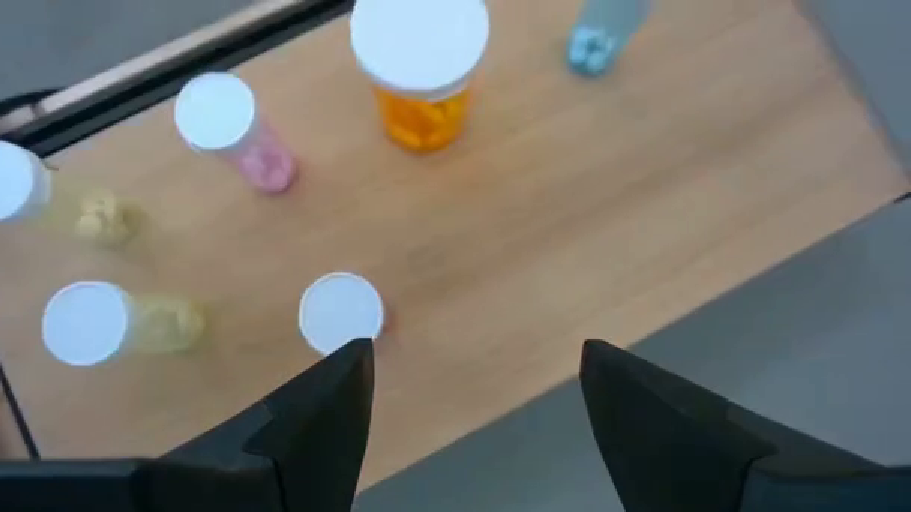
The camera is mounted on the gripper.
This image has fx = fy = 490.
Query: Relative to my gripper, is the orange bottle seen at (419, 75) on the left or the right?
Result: left
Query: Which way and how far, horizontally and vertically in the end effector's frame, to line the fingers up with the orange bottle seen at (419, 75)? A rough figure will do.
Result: left: 0.02 metres, then up: 0.06 metres
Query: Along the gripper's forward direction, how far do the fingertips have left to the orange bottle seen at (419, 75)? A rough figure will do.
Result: roughly 0.07 metres
